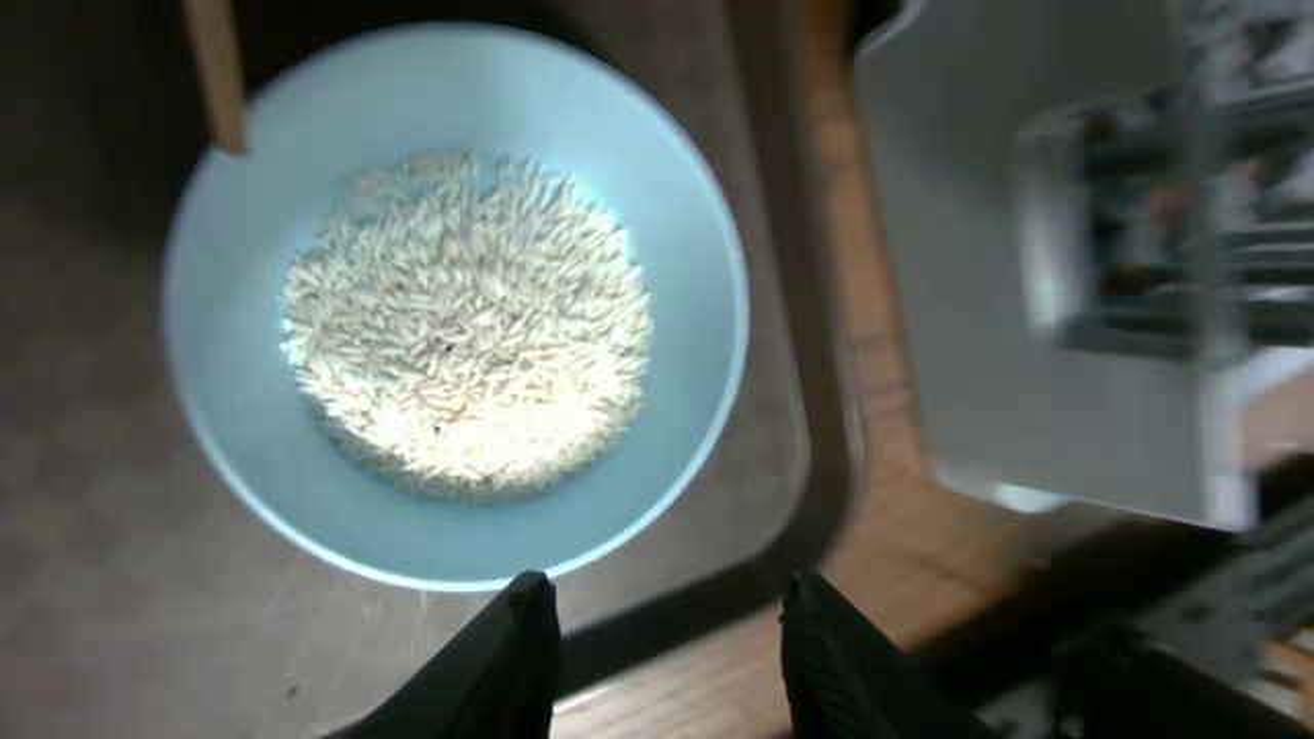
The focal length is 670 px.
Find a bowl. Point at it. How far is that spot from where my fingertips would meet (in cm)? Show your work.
Where the fingertips would meet: pixel (655, 607), depth ≈ 9.5 cm
Bowl: pixel (489, 91), depth ≈ 15.2 cm
Ahead = object depth - fingertip depth = 15.2 - 9.5 = 5.7 cm
Right of the fingertips ≈ -3.9 cm
Down from the fingertips ≈ -9.8 cm
Straight-line distance = √(ahead² + right² + down²) = √(5.7² + (-3.9)² + (-9.8)²) = 12.0 cm
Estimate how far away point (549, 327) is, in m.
0.18
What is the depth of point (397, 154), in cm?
16.7
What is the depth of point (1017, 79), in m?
0.17
